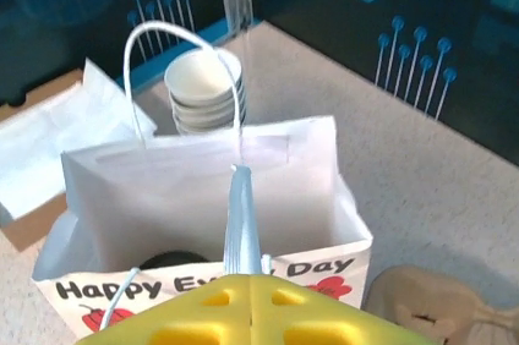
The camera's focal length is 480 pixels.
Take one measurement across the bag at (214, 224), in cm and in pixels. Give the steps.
Real size: about 20.4 cm
Endpoints: (44, 243), (356, 210)
Size in pixels = sqrt((356 - 44)^2 + (243 - 210)^2) = 314 px
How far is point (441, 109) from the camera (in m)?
0.69
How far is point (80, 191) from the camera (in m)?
0.37
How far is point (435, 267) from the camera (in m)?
0.55
